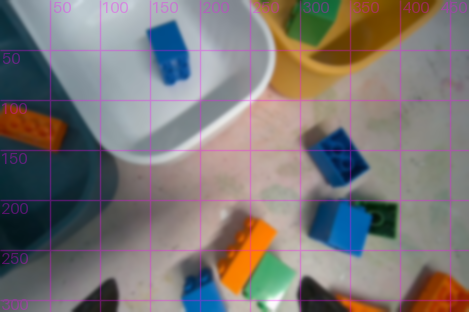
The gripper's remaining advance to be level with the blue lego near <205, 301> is 3.6 cm.
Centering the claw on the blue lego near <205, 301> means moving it 0.1 cm to the left and 7.4 cm down.
